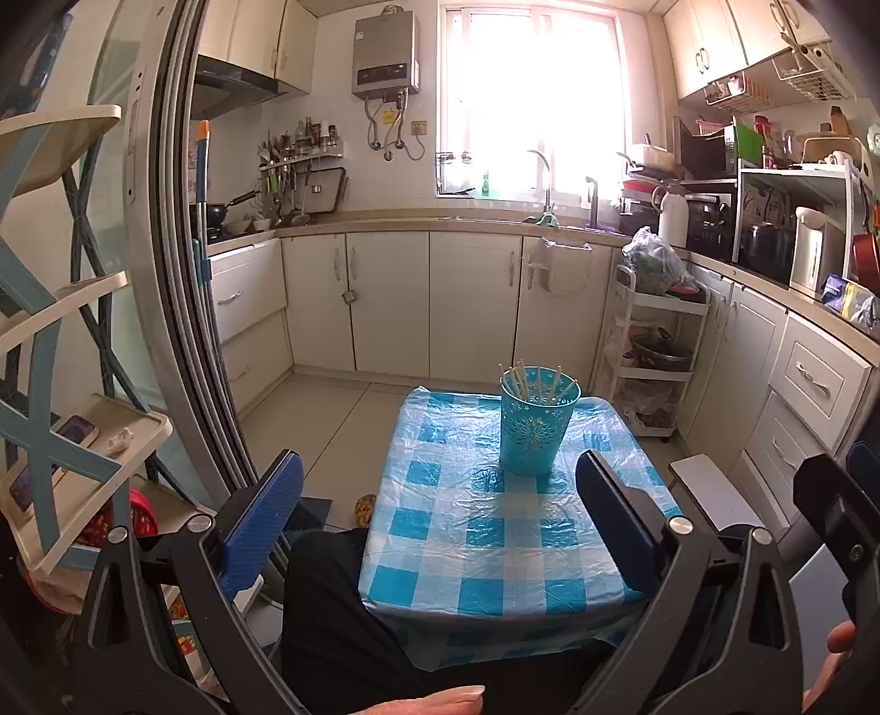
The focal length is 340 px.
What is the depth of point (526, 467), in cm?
53.7
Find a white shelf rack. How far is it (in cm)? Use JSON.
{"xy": [625, 298], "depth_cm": 104.6}
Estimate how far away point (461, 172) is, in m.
1.66
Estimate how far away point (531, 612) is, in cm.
31.4
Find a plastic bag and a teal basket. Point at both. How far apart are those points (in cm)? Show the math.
Plastic bag: pixel (658, 267), depth ≈ 92.0 cm
Teal basket: pixel (533, 428), depth ≈ 49.4 cm
Offset across the image ≈ 71.5 cm
Depth offset = 92.0 - 49.4 = 42.6 cm
Straight-line distance = sqrt(offset across the image^2 + depth offset^2) = sqrt(71.5^2 + 42.6^2) = 83.2 cm
